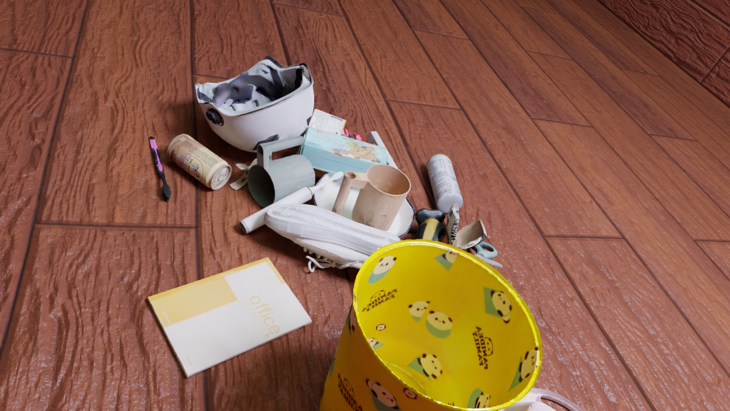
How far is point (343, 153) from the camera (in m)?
1.04
